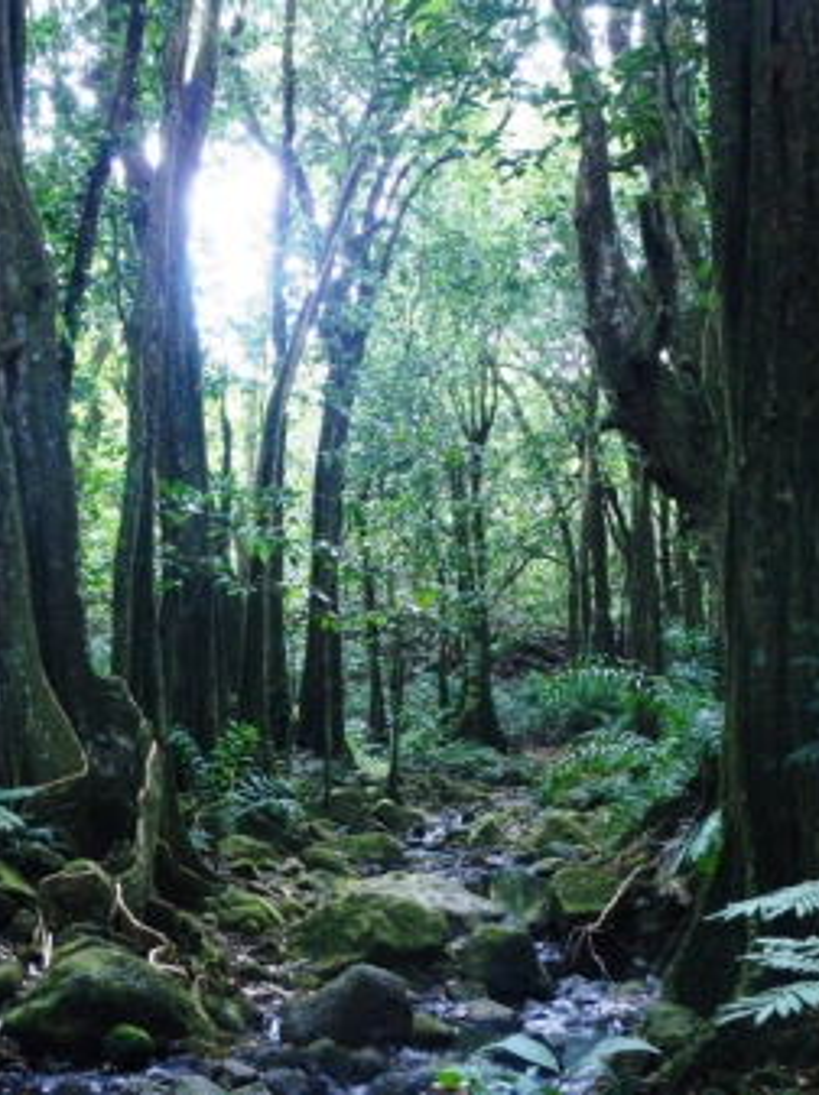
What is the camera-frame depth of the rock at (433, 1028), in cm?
600.8
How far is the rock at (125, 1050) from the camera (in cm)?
524.6
